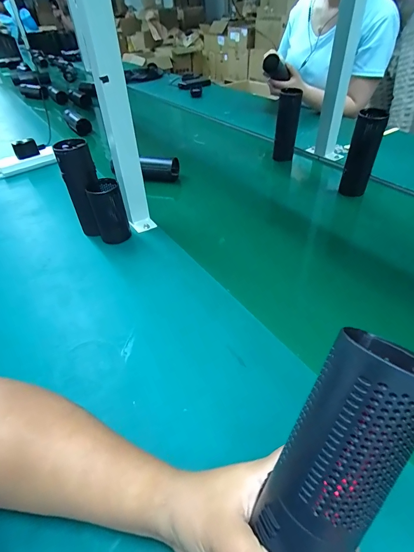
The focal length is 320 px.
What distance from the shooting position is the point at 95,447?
10.39 inches

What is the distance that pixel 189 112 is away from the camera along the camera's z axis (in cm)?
123.3

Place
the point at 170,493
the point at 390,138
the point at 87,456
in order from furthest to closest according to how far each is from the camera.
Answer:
the point at 390,138, the point at 87,456, the point at 170,493

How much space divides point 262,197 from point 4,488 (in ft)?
2.37

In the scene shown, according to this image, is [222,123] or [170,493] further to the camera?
[222,123]

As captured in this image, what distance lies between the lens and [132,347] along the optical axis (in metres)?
0.41

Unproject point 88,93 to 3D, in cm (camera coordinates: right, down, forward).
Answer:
(-49.6, -76.0, 133.9)

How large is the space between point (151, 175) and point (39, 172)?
333mm

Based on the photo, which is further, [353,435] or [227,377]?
[227,377]

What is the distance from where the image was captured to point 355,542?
0.564ft

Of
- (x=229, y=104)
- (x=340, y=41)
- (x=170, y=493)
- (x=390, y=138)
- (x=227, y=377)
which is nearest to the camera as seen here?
(x=170, y=493)

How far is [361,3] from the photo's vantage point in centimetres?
64.7

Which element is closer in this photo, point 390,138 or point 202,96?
point 390,138

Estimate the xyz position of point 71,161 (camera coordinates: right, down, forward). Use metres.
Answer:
(-0.217, -0.183, 0.516)

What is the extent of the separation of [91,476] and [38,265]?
0.40 m

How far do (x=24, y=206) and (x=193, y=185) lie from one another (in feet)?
1.27

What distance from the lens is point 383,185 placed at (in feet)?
2.20

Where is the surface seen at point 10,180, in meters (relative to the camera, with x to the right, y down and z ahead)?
(-0.498, -0.242, 0.814)

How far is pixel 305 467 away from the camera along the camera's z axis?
0.551 feet

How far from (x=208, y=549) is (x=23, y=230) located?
63.3cm

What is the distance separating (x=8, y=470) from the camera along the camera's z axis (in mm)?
251

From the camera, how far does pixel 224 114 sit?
1.21 m

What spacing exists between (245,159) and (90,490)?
1196 mm
